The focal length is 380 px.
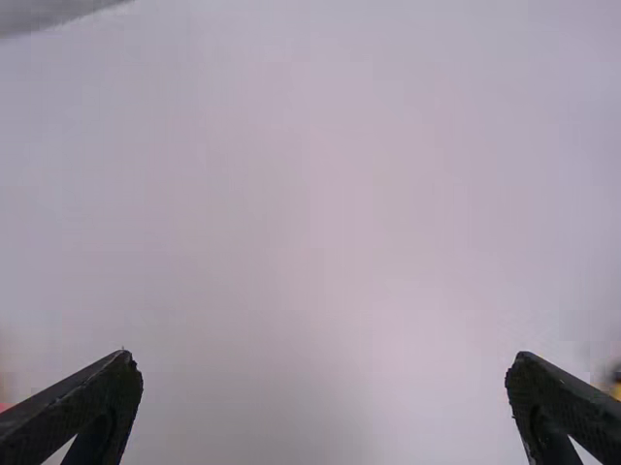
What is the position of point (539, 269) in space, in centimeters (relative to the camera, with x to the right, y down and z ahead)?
(14.1, 2.2, 24.1)

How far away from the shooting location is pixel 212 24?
1.003 feet

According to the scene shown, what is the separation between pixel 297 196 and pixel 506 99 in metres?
0.18

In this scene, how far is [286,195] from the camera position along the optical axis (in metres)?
0.25

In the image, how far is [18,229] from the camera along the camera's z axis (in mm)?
230

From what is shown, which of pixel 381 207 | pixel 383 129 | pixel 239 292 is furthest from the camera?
pixel 383 129

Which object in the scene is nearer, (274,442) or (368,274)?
(274,442)

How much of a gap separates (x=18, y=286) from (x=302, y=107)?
8.37 inches

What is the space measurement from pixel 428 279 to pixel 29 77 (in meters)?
0.32

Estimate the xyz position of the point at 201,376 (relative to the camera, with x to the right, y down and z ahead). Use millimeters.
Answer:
(-64, 76, 205)

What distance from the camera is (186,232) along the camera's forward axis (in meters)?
0.24

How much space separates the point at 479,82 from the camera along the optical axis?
29.7 centimetres

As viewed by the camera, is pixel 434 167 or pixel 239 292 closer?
pixel 239 292

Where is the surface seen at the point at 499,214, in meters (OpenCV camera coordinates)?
(0.121, -0.015, 0.254)

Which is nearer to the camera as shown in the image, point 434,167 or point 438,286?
point 438,286

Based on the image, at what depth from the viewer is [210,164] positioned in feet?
0.84

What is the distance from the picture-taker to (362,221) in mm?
246

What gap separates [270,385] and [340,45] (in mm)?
259

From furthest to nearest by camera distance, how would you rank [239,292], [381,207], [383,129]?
[383,129]
[381,207]
[239,292]

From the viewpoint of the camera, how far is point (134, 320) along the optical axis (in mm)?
214

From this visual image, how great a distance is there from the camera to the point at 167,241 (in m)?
0.23

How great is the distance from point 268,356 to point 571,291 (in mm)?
192

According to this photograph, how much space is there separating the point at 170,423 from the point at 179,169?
0.15 meters
